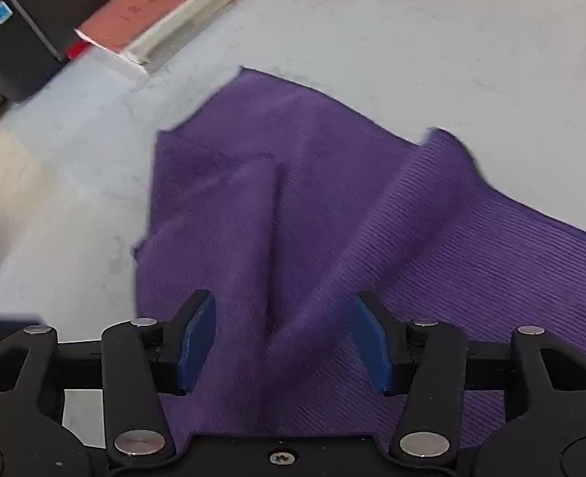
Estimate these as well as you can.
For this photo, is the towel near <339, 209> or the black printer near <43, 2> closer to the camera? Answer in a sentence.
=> When the towel near <339, 209> and the black printer near <43, 2> are compared by distance to the camera, the closer is the towel.
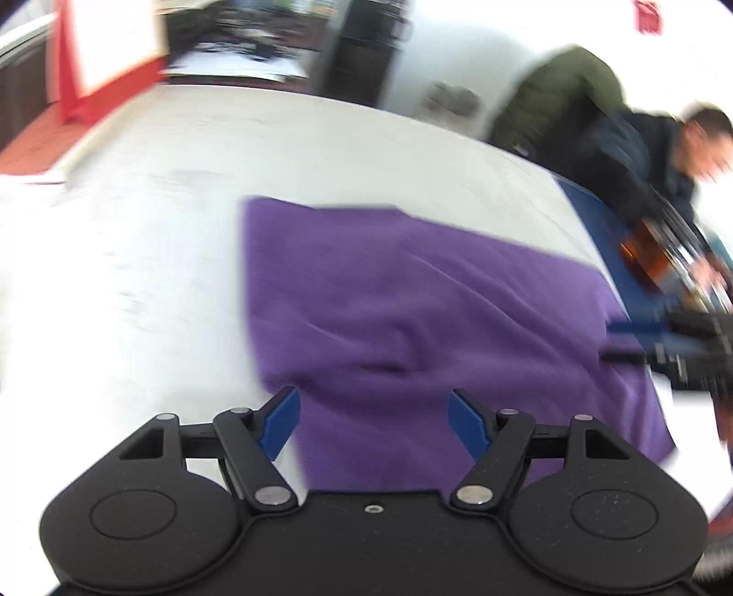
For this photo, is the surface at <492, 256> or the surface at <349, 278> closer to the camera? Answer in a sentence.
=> When the surface at <492, 256> and the surface at <349, 278> are compared by distance to the camera, the closer is the surface at <349, 278>.
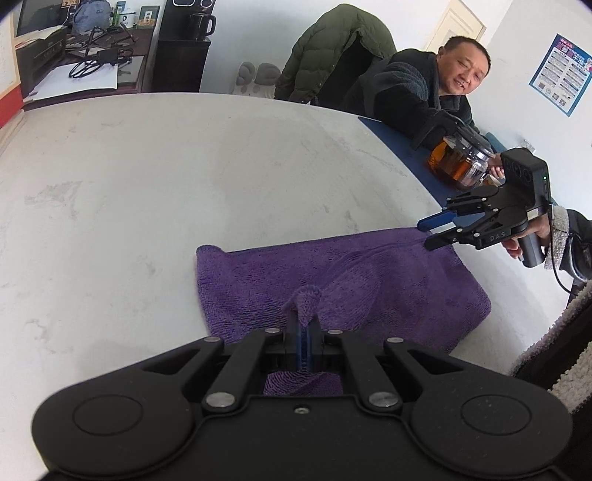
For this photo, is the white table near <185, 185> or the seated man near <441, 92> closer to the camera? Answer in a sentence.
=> When the white table near <185, 185> and the seated man near <441, 92> are compared by distance to the camera, the closer is the white table.
